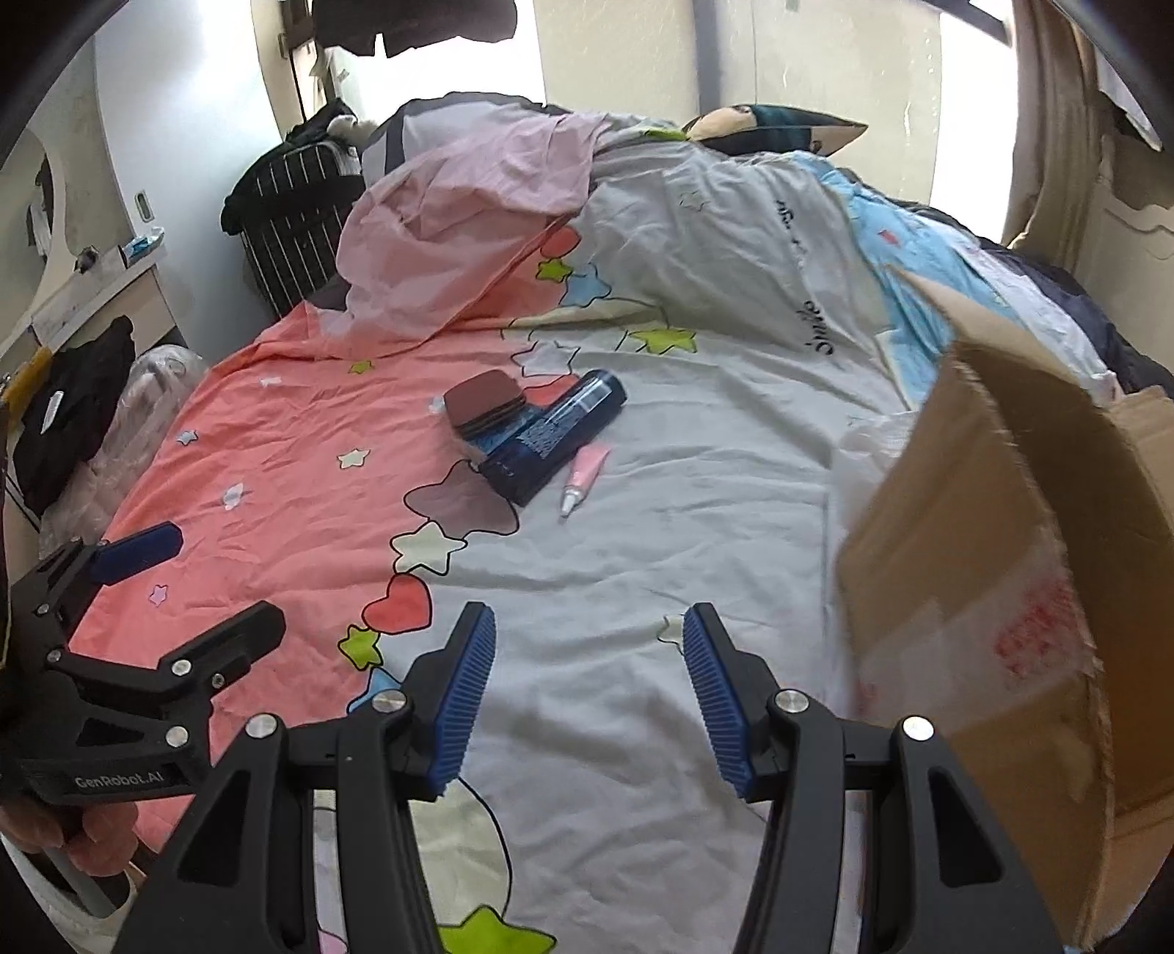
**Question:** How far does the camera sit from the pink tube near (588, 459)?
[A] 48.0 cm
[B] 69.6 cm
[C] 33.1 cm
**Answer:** C

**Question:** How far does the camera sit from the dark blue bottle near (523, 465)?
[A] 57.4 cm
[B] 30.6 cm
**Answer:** B

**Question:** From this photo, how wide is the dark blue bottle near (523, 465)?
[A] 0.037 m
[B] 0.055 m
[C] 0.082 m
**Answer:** A

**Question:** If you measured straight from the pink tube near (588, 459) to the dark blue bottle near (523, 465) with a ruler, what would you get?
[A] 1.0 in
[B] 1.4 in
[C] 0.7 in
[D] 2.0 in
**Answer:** D

